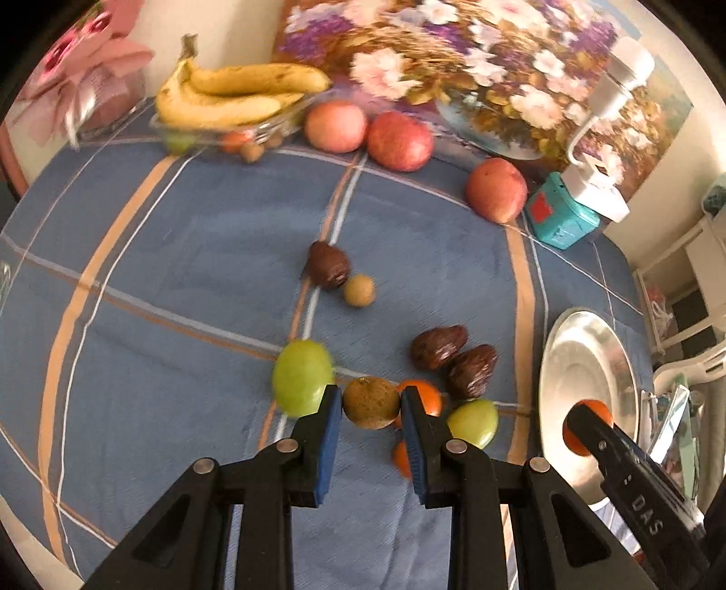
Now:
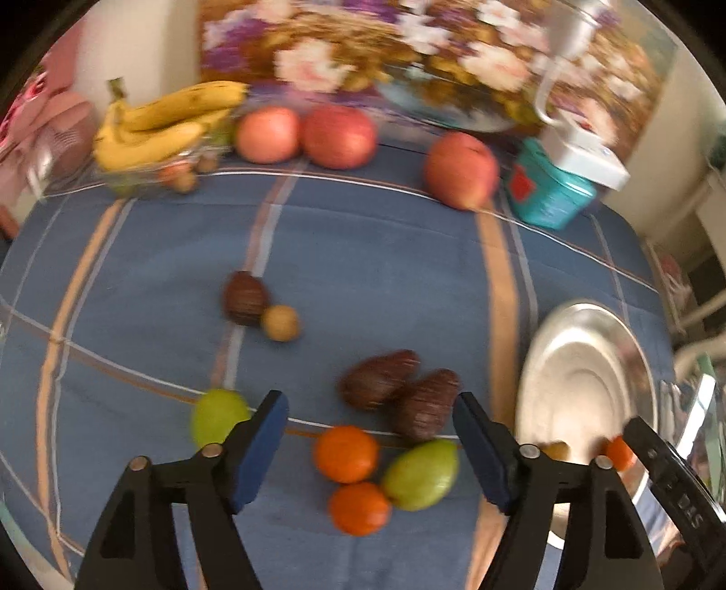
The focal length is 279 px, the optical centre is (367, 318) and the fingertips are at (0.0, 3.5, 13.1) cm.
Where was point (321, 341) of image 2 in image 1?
[390, 310]
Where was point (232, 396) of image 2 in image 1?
[318, 348]
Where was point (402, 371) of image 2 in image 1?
[458, 342]
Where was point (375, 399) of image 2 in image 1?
[437, 362]
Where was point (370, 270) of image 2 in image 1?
[429, 259]
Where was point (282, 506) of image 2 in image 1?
[350, 459]
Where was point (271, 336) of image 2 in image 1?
[350, 300]
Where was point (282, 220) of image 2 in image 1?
[354, 204]
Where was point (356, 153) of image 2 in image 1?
[415, 159]
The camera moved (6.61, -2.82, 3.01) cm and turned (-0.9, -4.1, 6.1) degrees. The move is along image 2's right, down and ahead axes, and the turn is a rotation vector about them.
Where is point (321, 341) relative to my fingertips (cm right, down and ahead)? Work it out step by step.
Match in image 1: (390, 310)
Lens distortion: small
With the camera's turn undone = (390, 310) rotated by (0.9, 4.1, -6.1) degrees = (409, 302)
Shift in x = 409 - 321 = 88 px
Pixels from centre = 409 - 367 = 42 px
Depth = (focal length * move right - pixels from centre * move ahead) / shift = (279 * 6.61 - 42 * 3.01) / 88 = (1844.19 - 126.42) / 88 = 1717.77 / 88 = 19.5 cm
Right of the camera = (x - centre x) * depth / focal length = (321 - 367) * 19.5 / 279 = -3.2 cm
Down from the camera = (y - centre y) * depth / focal length = (341 - 318) * 19.5 / 279 = 1.6 cm
Offset = (right, down, depth) - fingertips = (-3.2, 1.6, 19.5) - (0.0, 3.5, 13.1) = (-3.2, -1.9, 6.4) cm
Would closing now pinch that exact spot? no
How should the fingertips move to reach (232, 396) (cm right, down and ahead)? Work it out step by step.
Match in image 1: (318, 348)
Lens distortion: too large to triangulate
Depth by eye ~ 14.8 cm
Right of the camera ~ -8.0 cm
Down from the camera ~ 4.6 cm
Offset = (right, down, depth) - fingertips = (-8.0, 4.6, 14.8) - (0.0, 3.5, 13.1) = (-8.0, 1.1, 1.7) cm
Would closing now pinch that exact spot? no
